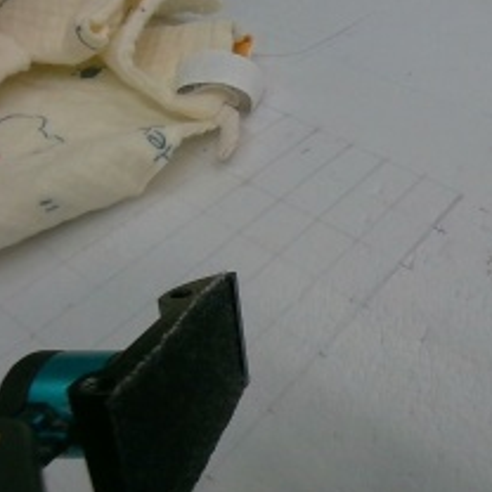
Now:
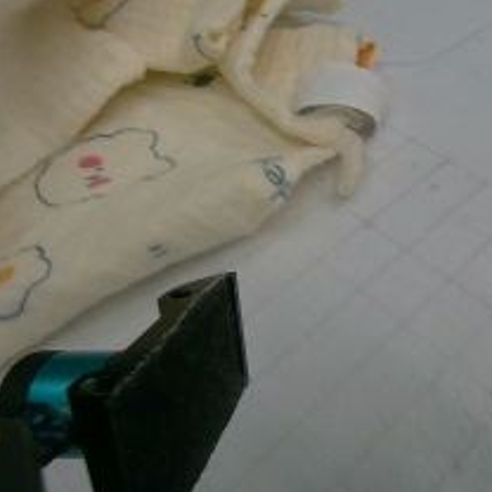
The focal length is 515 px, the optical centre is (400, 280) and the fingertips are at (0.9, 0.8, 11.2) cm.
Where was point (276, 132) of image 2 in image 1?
[161, 112]
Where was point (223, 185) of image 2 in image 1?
[109, 148]
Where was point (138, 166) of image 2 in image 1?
[27, 144]
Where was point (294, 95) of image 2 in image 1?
[175, 78]
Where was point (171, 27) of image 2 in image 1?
[53, 23]
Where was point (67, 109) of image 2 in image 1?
out of view
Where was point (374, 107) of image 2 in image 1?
[251, 87]
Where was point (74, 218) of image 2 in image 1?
out of view
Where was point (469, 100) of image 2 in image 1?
[338, 82]
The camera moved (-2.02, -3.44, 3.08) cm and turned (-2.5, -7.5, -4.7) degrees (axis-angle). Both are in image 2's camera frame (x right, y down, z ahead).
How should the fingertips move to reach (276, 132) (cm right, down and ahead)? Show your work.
Same point in image 1: (161, 112)
Lens distortion: small
Without the rotation = (161, 112) rotated by (2.5, 7.5, 4.7) degrees = (250, 80)
Parallax in y = 80 - 132 = -52 px
Pixels from centre = 80 - 280 = -200 px
Depth = (focal length * move down - pixels from centre * move ahead) / parallax = (515 * (-3.44) - (-200) * 3.08) / (-52) = (-1771.6 - (-616)) / (-52) = -1155.6 / (-52) = 22.2 cm
Right of the camera = (x - centre x) * depth / focal length = (276 - 400) * 22.2 / 515 = -5.3 cm
Down from the camera = (y - centre y) * depth / focal length = (132 - 280) * 22.2 / 515 = -6.4 cm
Offset = (right, down, depth) - fingertips = (-5.3, -6.4, 22.2) - (0.9, 0.8, 11.2) = (-6.2, -7.2, 11.0) cm
Between the fingers? no
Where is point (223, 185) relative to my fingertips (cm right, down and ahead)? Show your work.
Same point in image 1: (109, 148)
Lens distortion: small
Without the rotation = (109, 148) rotated by (2.5, 7.5, 4.7) degrees = (201, 113)
Parallax in y = 113 - 185 = -72 px
Pixels from centre = 113 - 280 = -167 px
Depth = (focal length * move down - pixels from centre * move ahead) / parallax = (515 * (-3.44) - (-167) * 3.08) / (-72) = (-1771.6 - (-514.36)) / (-72) = -1257.24 / (-72) = 17.5 cm
Right of the camera = (x - centre x) * depth / focal length = (223 - 400) * 17.5 / 515 = -6.0 cm
Down from the camera = (y - centre y) * depth / focal length = (185 - 280) * 17.5 / 515 = -3.2 cm
Offset = (right, down, depth) - fingertips = (-6.0, -3.2, 17.5) - (0.9, 0.8, 11.2) = (-6.9, -4.0, 6.3) cm
Between the fingers? no
